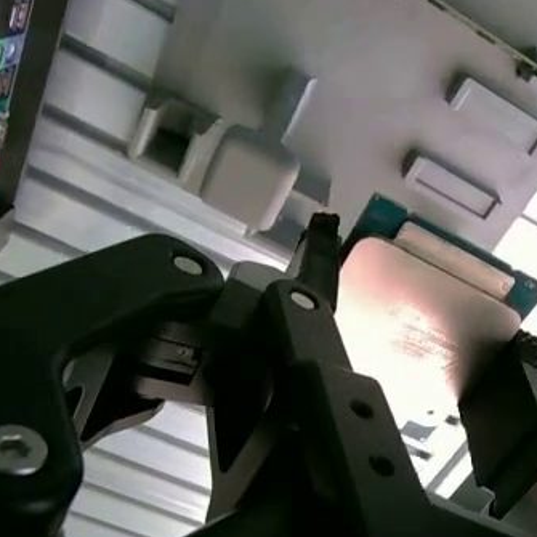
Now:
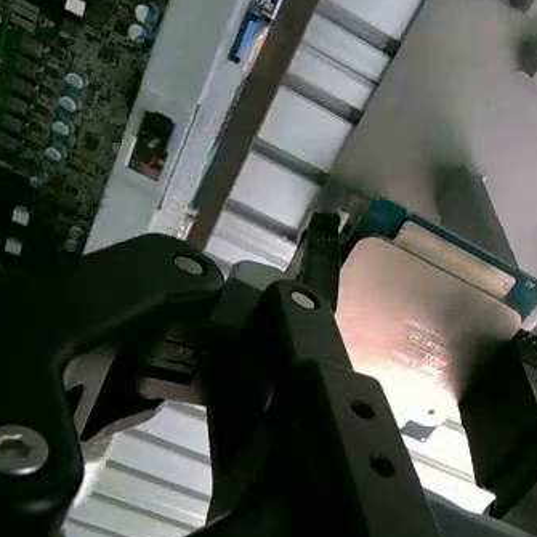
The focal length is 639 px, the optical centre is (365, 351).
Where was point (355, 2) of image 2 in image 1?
out of view
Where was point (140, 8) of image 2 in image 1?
out of view
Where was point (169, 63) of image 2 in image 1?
out of view
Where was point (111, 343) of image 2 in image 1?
on the gripper
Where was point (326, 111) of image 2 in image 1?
[141, 7]
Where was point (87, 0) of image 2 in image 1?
out of view
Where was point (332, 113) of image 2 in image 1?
[148, 9]
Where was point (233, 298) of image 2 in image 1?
on the gripper
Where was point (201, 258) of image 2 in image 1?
on the gripper
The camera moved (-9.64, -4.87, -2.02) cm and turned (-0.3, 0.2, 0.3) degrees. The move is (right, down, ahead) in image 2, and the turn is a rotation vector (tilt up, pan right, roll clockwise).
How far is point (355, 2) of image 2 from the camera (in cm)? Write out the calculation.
In image 1: out of view, so can't triangulate
Depth by eye ≈ 31.6 cm
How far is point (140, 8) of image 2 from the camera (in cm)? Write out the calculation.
In image 1: out of view, so can't triangulate
Depth by eye ≈ 29.4 cm
